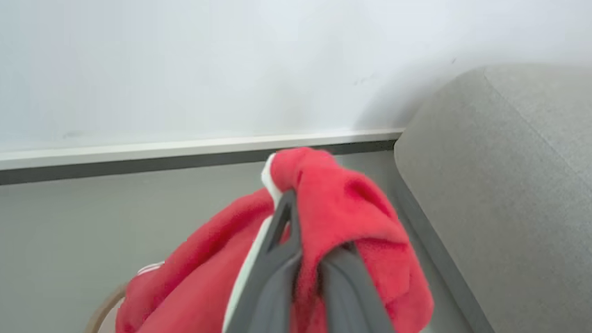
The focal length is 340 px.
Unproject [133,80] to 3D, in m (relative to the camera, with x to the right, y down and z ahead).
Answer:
(-0.235, -0.125, 0.493)

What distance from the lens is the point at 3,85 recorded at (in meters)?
0.435

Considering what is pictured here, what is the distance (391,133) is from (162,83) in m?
0.517

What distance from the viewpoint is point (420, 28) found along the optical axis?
23.66 inches

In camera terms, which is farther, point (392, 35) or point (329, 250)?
point (392, 35)

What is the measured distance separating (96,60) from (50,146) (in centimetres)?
18.2

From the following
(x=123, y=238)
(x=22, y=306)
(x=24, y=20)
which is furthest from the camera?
(x=123, y=238)

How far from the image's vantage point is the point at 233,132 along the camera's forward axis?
0.645 m

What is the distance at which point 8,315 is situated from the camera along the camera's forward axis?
0.437 metres

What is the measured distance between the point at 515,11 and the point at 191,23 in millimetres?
601

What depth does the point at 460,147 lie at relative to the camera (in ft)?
1.744

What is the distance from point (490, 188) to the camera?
1.593 ft

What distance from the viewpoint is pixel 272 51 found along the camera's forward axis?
1.759 feet

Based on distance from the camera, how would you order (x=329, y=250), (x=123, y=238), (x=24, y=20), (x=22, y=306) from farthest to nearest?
(x=123, y=238)
(x=22, y=306)
(x=24, y=20)
(x=329, y=250)

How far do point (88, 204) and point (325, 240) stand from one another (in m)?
0.604

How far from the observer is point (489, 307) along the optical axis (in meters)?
0.500

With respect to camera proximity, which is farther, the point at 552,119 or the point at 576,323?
the point at 552,119

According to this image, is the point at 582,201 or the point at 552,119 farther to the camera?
the point at 552,119

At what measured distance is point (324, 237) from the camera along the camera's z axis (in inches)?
3.20

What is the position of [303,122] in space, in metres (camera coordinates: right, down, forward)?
(0.016, -0.090, 0.690)

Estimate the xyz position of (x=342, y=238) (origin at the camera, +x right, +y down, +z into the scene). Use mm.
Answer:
(11, 17, 83)

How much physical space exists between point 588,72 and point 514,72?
0.517 ft

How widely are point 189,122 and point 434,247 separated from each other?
0.487 meters
